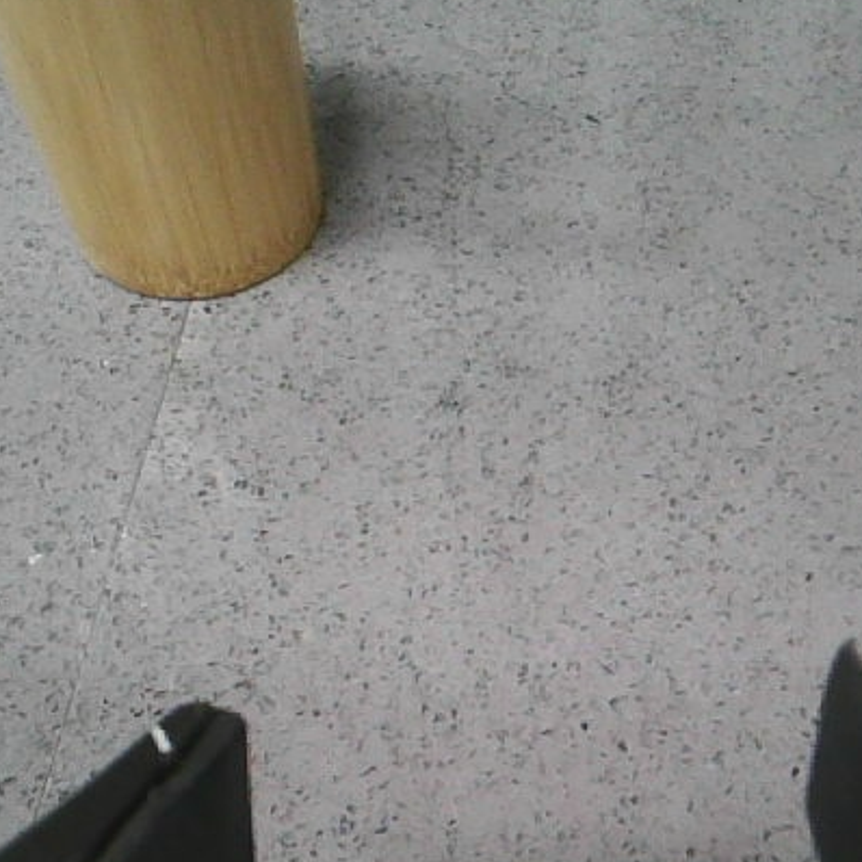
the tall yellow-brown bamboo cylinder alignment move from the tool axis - 91 millimetres left, 66 millimetres up
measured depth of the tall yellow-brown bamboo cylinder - 272 millimetres
